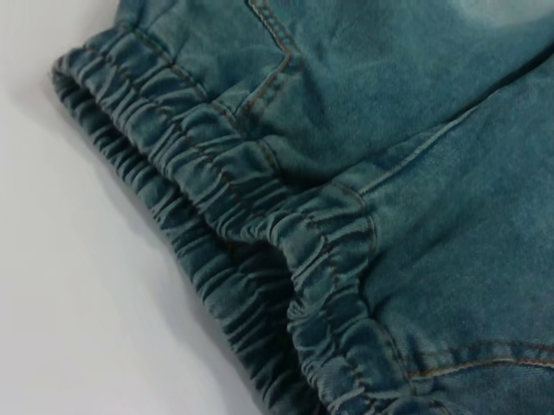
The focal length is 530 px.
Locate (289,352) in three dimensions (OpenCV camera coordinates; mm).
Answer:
(7, 55, 203)

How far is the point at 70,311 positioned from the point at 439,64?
0.218 metres

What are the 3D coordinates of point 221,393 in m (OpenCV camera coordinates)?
(-0.019, 0.068, 0.198)

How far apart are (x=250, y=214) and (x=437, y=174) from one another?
0.299ft

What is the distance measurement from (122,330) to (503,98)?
0.222m

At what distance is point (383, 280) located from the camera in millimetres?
219

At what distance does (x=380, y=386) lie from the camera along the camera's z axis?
0.190 meters

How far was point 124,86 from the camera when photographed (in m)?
0.230

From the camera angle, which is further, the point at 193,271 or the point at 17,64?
the point at 17,64

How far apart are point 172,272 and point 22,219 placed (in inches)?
2.42

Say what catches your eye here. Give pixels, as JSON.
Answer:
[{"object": "ruched waist band", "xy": [260, 225]}]

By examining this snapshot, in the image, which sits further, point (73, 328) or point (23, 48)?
point (23, 48)

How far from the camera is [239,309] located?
0.204 meters

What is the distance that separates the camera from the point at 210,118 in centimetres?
23.2

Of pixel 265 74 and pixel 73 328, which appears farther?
pixel 265 74

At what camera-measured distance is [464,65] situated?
28.8 cm

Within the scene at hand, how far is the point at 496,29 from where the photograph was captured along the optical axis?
335 mm

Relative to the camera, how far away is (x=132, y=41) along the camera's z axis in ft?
0.788
